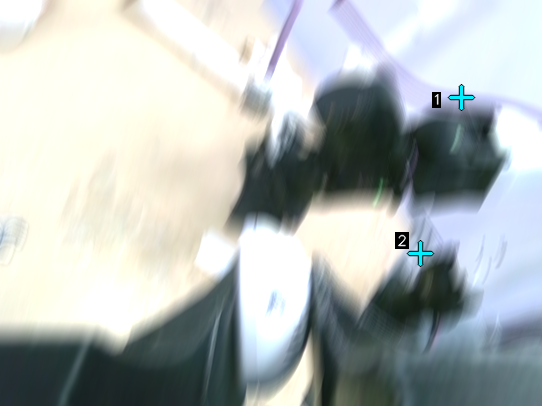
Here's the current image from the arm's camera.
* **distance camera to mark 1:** 70 centimetres
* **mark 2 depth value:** 77 centimetres
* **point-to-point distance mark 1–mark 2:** 33 centimetres
